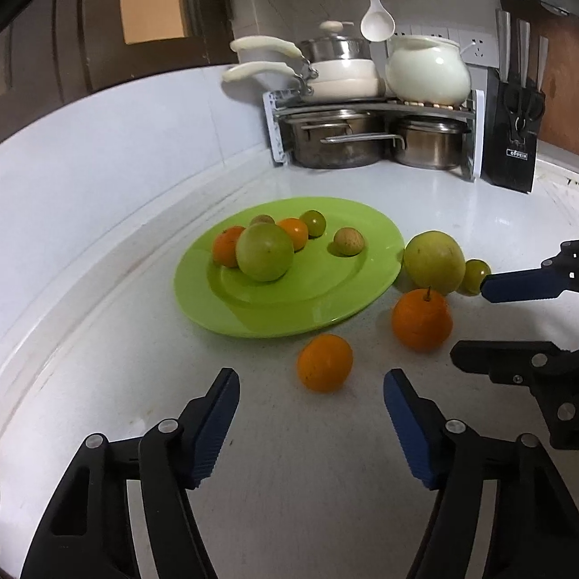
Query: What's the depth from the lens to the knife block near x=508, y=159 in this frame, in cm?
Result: I'd say 33.4 cm.
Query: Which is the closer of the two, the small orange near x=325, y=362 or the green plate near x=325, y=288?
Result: the small orange
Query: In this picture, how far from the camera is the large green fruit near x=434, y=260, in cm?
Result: The camera is 18.0 cm from the large green fruit near x=434, y=260.
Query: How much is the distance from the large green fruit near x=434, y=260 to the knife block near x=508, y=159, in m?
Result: Straight line: 0.369 m.
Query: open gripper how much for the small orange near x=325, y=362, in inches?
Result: Roughly 1.2 in.
